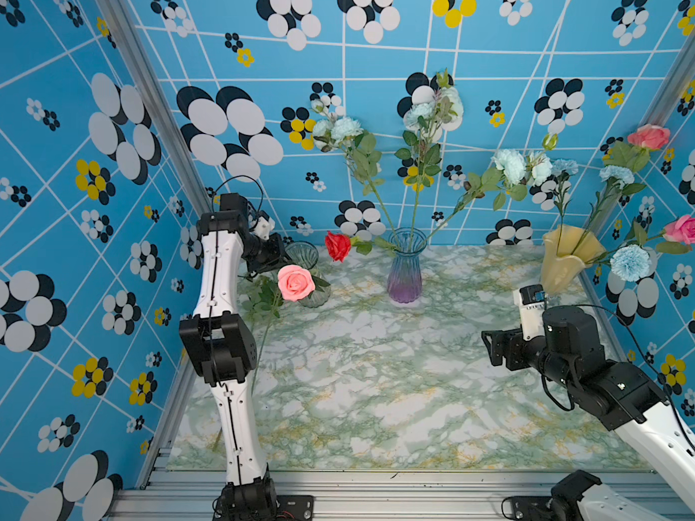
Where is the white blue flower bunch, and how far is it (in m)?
(511, 172), 0.752 m
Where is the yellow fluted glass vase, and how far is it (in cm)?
(566, 250), 100.1 cm
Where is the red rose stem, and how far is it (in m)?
(366, 247), 0.884 m
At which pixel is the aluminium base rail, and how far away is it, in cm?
(394, 519), 75.5 cm
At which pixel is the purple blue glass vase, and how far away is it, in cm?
(406, 276), 107.7 cm
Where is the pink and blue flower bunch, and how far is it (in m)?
(629, 250), 0.742 m
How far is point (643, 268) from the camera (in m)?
0.73
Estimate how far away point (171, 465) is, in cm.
82.0
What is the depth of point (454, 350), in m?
1.00
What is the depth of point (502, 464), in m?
0.82
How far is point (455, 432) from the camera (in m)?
0.86
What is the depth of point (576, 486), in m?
0.66
